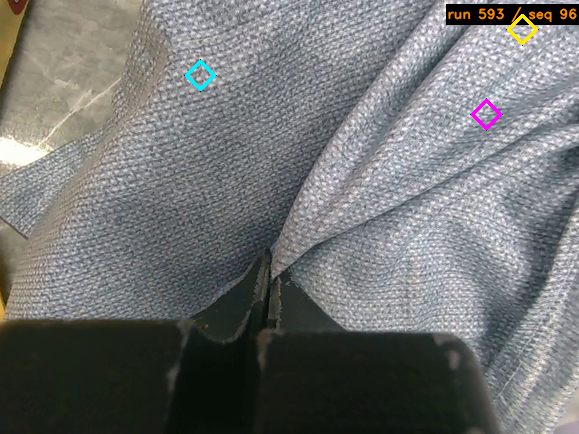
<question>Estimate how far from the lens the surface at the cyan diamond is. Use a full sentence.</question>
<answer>The camera is separated from the surface at the cyan diamond by 13.3 cm.</answer>
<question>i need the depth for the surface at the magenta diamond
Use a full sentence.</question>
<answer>The distance from the camera to the surface at the magenta diamond is 13.5 cm.</answer>
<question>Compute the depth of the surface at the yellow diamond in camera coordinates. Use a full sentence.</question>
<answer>The surface at the yellow diamond appears at a camera distance of 12.7 cm.</answer>
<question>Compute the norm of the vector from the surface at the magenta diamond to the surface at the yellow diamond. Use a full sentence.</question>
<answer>The 3D distance between the surface at the magenta diamond and the surface at the yellow diamond comes to 3.1 cm.</answer>
